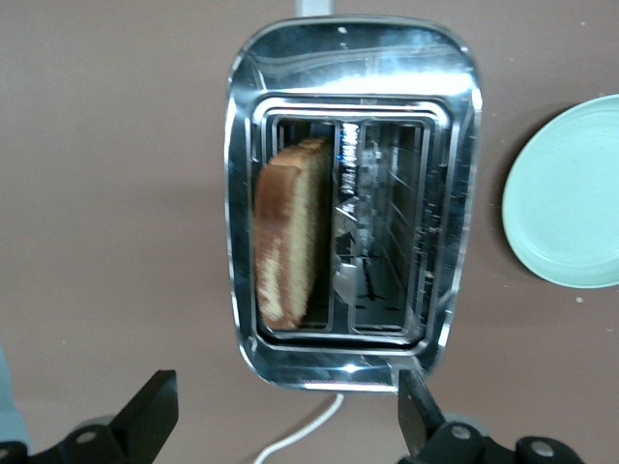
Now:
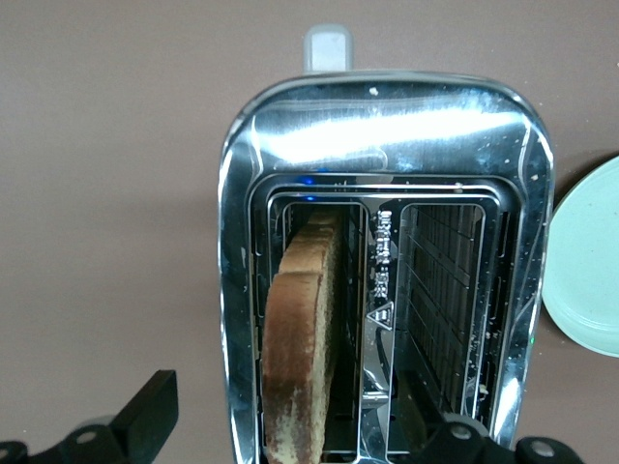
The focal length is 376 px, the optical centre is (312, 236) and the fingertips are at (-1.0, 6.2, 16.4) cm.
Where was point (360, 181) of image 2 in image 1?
[333, 102]
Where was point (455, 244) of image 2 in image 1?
[411, 162]
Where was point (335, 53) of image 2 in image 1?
[320, 4]
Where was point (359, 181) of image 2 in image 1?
[332, 102]
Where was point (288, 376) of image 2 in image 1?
[272, 230]
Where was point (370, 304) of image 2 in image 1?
[338, 199]
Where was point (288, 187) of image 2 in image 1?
[279, 106]
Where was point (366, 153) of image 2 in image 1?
[336, 78]
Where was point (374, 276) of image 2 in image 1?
[341, 176]
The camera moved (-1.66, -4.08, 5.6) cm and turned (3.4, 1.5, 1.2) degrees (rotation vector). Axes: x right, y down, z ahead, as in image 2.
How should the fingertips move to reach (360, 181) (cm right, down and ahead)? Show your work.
In image 1: (333, 102)
Lens distortion: small
With the camera's turn undone = (333, 102) rotated by (-3.4, -1.5, -1.2) degrees = (320, 126)
Shift in y = 126 - 181 = -55 px
Pixels from centre = 126 - 236 = -110 px
Depth = (focal length * move down - pixels from centre * move ahead) / shift = (376 * (-4.08) - (-110) * 5.6) / (-55) = (-1534.08 - (-616)) / (-55) = -918.08 / (-55) = 16.7 cm
Right of the camera = (x - centre x) * depth / focal length = (360 - 312) * 16.7 / 376 = 2.1 cm
Down from the camera = (y - centre y) * depth / focal length = (181 - 236) * 16.7 / 376 = -2.4 cm
Offset = (right, down, depth) - fingertips = (2.1, -2.4, 16.7) - (-1.0, 6.2, 16.4) = (3.1, -8.6, 0.3) cm
Would the fingertips close on that exact spot? no
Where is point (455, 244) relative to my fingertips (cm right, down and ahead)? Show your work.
In image 1: (411, 162)
Lens distortion: small
With the camera's turn undone = (411, 162) rotated by (-3.4, -1.5, -1.2) degrees = (398, 183)
Shift in y = 183 - 244 = -61 px
Pixels from centre = 183 - 236 = -53 px
Depth = (focal length * move down - pixels from centre * move ahead) / shift = (376 * (-4.08) - (-53) * 5.6) / (-61) = (-1534.08 - (-296.8)) / (-61) = -1237.28 / (-61) = 20.3 cm
Right of the camera = (x - centre x) * depth / focal length = (455 - 312) * 20.3 / 376 = 7.7 cm
Down from the camera = (y - centre y) * depth / focal length = (244 - 236) * 20.3 / 376 = 0.4 cm
Offset = (right, down, depth) - fingertips = (7.7, 0.4, 20.3) - (-1.0, 6.2, 16.4) = (8.7, -5.8, 3.9) cm
Would the fingertips close on that exact spot? no
